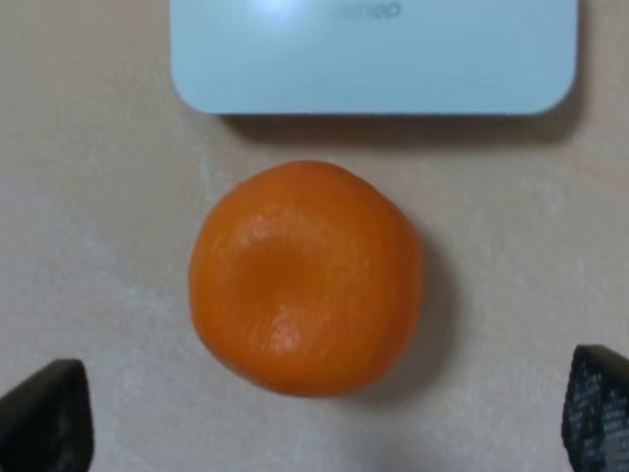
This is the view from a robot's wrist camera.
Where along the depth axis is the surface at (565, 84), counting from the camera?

199 millimetres

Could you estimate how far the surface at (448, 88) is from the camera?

197 millimetres

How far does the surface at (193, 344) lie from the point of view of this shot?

243 millimetres

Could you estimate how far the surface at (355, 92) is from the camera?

198 millimetres

